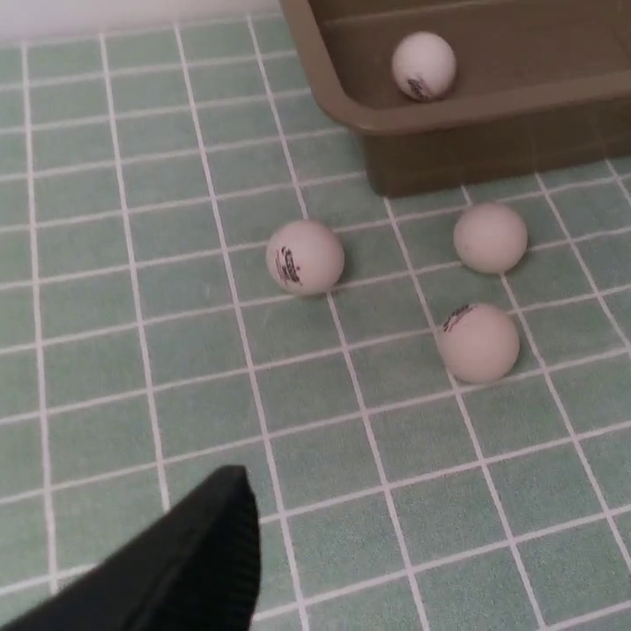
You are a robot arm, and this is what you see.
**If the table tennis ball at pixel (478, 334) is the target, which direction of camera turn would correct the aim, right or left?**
right

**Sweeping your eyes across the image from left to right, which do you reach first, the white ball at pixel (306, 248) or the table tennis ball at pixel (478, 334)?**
the white ball

